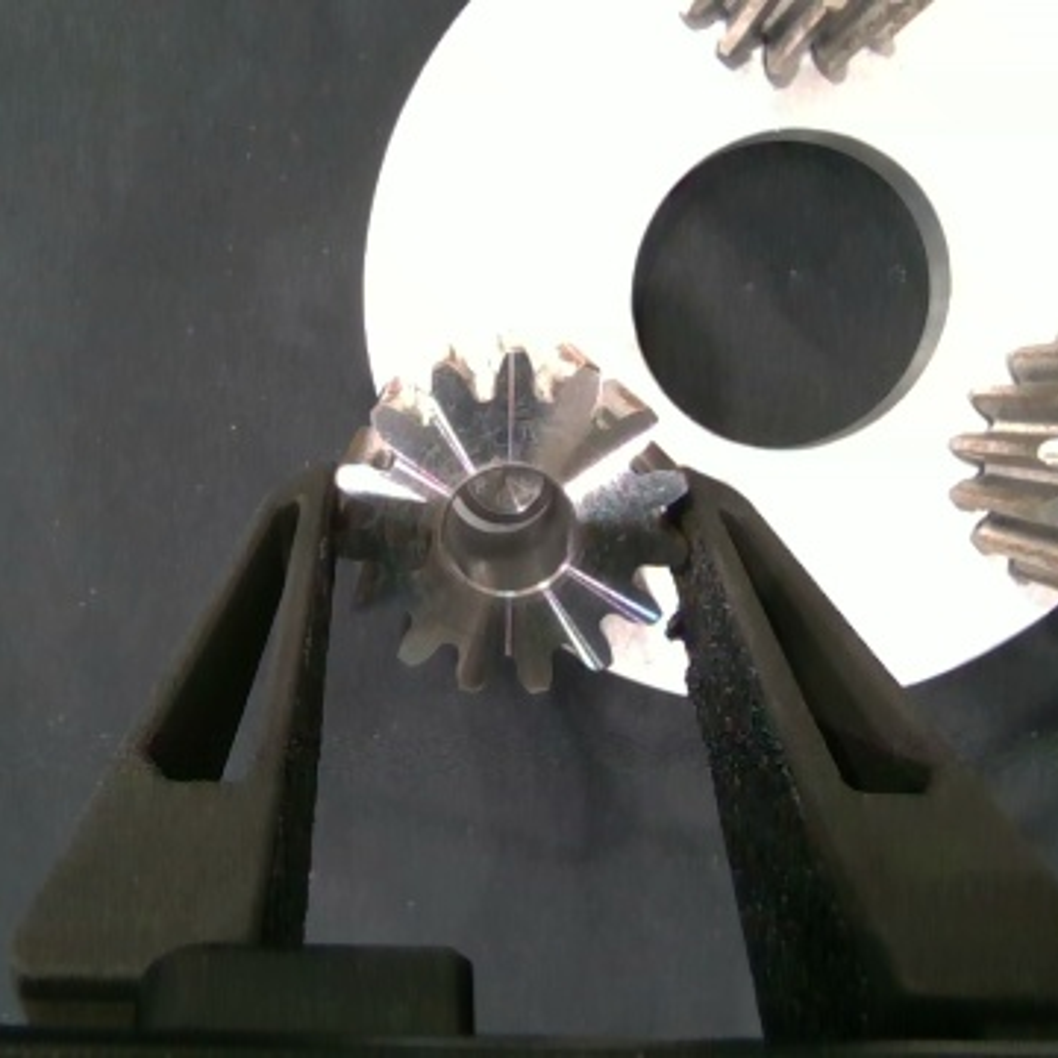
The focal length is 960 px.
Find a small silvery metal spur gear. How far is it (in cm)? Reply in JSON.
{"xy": [509, 498], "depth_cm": 11.4}
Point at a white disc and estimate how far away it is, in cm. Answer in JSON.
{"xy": [1038, 127], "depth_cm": 14.7}
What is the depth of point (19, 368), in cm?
17.0
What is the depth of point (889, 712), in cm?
8.4
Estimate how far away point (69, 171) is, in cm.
16.5
